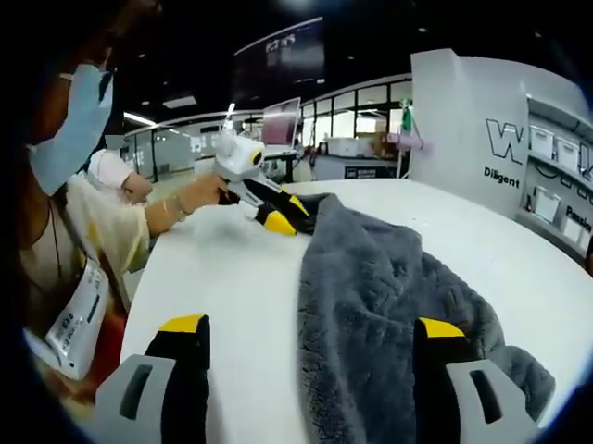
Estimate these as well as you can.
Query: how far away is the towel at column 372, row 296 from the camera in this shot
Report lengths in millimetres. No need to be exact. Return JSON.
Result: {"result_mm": 202}
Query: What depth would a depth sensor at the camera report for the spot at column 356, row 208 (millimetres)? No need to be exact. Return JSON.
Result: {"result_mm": 506}
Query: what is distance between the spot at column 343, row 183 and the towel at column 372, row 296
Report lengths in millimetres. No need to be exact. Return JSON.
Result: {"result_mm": 656}
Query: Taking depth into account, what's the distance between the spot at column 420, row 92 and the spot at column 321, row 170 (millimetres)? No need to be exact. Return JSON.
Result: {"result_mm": 1911}
